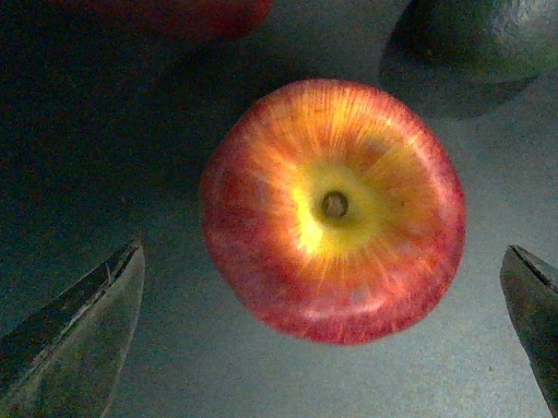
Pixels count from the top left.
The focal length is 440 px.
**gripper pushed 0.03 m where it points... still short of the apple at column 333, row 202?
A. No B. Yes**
A

